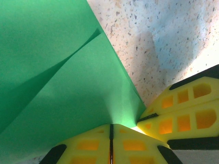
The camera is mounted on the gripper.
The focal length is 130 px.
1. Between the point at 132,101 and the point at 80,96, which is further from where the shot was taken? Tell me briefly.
The point at 132,101.
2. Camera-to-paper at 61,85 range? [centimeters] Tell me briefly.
Roughly 6.5 cm from the viewpoint.
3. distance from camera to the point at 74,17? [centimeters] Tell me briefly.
Somewhere near 6.2 cm.
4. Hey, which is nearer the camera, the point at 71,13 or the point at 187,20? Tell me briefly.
Closer: the point at 71,13
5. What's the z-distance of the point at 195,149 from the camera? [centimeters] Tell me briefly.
Close to 6.2 cm.
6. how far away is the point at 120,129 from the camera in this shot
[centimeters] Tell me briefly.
Close to 7.9 cm.
